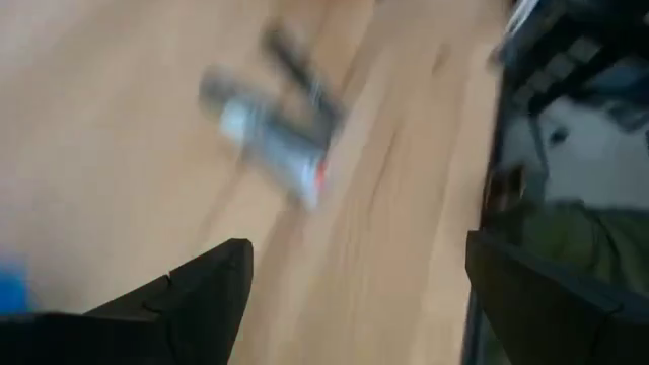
Could you estimate how far the tube at pixel (270, 147) is from the fingertips of the gripper?
Answer: approx. 19.7 centimeters
